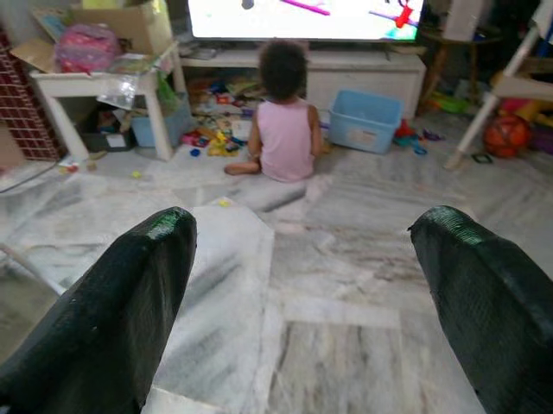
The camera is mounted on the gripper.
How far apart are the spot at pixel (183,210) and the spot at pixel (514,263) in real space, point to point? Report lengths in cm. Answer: 8.0
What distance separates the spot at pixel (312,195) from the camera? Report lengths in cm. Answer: 134.3
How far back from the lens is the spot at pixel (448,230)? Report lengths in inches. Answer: 3.3
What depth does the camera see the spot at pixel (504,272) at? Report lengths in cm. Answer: 6.5
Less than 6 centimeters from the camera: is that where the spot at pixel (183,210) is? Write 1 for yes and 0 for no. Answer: 0
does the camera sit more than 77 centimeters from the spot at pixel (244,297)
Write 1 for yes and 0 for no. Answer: 1
